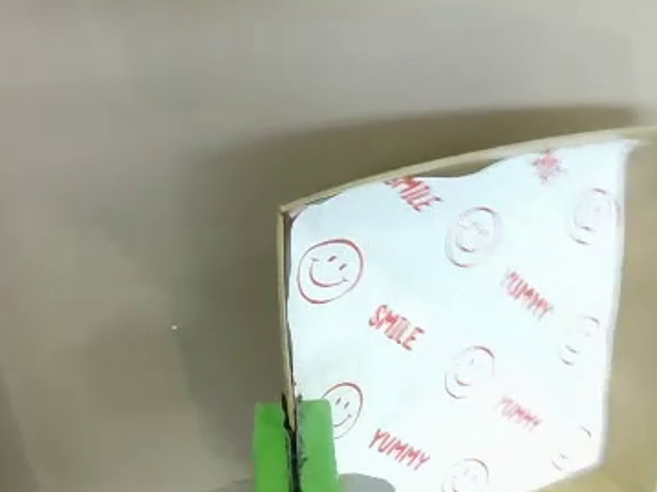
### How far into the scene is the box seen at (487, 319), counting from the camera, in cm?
19.5cm.

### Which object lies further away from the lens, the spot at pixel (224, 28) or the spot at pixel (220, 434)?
The spot at pixel (220, 434).

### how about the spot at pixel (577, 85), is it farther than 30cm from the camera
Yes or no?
No.

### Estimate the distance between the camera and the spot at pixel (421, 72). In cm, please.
17.6cm.

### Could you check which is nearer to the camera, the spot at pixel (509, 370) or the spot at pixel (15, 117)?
The spot at pixel (15, 117).

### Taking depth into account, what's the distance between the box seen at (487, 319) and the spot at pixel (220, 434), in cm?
9.2cm.

